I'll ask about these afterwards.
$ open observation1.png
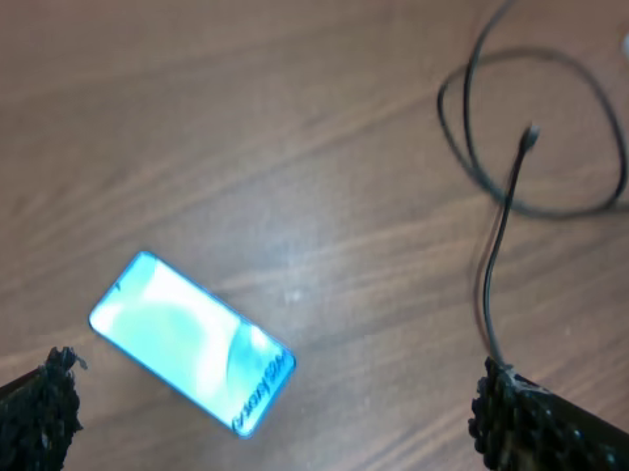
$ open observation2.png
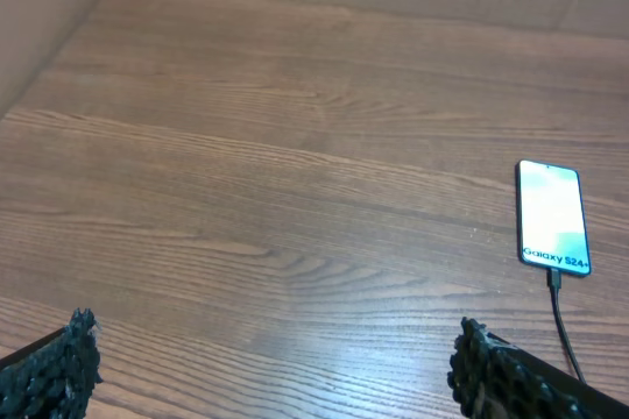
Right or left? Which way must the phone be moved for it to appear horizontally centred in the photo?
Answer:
Left.
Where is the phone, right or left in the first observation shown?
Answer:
Left.
